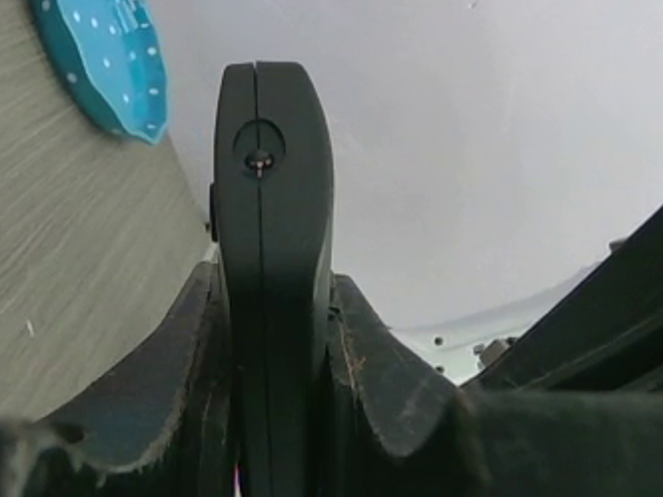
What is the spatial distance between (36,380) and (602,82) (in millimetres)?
590

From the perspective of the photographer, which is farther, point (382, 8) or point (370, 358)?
point (382, 8)

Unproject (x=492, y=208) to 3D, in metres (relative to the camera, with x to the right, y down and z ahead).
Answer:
(0.164, -0.042, 0.809)

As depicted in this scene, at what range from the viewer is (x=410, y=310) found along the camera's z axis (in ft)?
2.82

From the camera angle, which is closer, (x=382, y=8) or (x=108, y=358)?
(x=108, y=358)

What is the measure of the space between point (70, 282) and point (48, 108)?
0.12m

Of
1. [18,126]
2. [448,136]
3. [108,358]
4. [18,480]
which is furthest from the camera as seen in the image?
[448,136]

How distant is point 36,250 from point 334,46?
40.1 cm

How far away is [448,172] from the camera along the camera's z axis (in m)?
0.79

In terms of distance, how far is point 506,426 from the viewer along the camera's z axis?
36 millimetres

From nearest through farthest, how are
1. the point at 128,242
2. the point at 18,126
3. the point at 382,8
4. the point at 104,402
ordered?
1. the point at 104,402
2. the point at 18,126
3. the point at 128,242
4. the point at 382,8

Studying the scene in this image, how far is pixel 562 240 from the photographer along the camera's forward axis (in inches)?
32.34

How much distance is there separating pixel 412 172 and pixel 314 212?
0.71m

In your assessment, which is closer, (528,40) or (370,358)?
(370,358)

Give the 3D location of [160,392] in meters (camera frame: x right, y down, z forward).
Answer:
(-0.018, 0.015, 0.085)

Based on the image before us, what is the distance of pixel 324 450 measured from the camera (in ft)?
0.33

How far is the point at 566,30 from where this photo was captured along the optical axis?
0.74 metres

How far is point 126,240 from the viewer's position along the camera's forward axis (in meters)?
0.56

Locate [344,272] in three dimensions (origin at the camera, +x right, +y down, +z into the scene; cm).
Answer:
(1.3, 2.4, 83.9)

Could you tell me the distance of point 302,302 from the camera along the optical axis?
0.308 ft

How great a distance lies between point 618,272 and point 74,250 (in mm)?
367

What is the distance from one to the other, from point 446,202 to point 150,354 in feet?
2.38

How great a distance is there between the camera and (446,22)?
2.404ft
